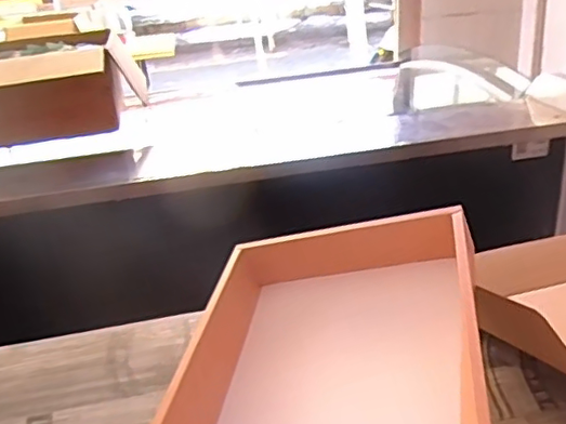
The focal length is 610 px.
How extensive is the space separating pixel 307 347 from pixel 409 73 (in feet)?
5.501

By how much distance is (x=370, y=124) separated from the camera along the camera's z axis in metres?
2.577

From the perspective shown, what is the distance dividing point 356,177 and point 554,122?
1.374 feet

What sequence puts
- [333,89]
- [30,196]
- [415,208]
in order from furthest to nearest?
[333,89] > [415,208] > [30,196]

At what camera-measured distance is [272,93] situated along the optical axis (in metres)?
2.419

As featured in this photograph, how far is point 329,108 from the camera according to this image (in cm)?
251.5

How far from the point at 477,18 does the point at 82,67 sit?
1.586 metres

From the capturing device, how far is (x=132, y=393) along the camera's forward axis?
27.74 inches

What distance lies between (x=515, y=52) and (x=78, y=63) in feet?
5.467

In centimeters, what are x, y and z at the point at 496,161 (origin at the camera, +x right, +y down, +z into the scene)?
(45.5, -10.7, 131.8)

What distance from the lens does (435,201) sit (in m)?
1.336

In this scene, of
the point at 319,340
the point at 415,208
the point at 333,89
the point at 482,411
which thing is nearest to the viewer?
the point at 482,411

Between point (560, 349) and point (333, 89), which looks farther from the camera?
point (333, 89)

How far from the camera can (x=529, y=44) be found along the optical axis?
221.1 centimetres

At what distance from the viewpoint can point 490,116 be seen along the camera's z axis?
1319mm

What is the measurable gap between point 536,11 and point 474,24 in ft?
0.747

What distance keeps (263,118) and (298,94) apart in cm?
19.1

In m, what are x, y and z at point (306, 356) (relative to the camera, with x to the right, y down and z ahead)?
(0.024, 0.145, 0.612)

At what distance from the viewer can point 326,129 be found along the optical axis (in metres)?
2.523

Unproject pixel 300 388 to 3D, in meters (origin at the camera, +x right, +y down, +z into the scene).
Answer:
(0.016, 0.169, 0.585)

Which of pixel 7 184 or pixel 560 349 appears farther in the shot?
pixel 7 184

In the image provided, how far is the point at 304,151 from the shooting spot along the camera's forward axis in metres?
2.471

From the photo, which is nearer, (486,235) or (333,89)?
(486,235)
